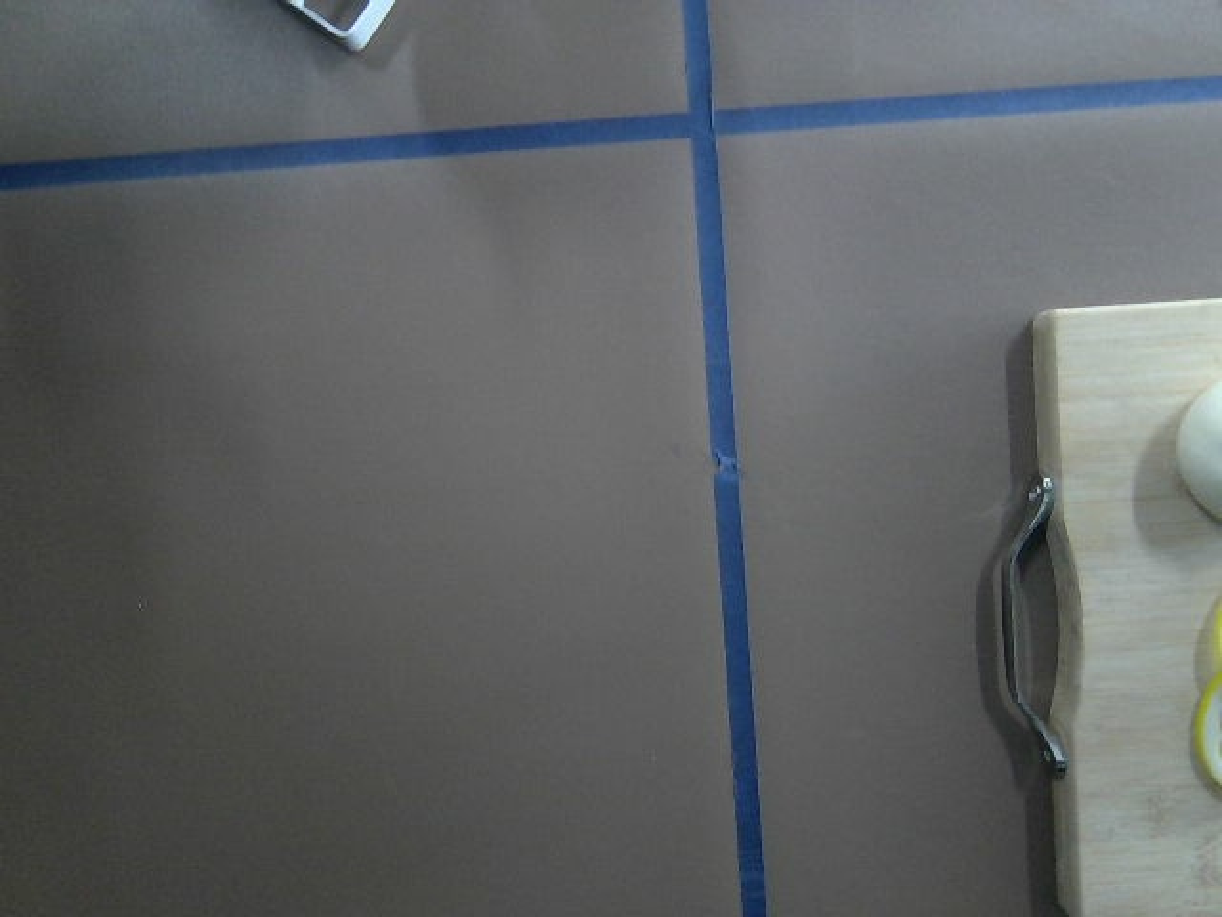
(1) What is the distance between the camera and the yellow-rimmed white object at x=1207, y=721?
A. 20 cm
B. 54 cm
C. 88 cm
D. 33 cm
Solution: D. 33 cm
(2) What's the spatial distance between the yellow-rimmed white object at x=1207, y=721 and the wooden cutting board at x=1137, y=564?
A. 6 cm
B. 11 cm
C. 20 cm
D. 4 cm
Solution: A. 6 cm
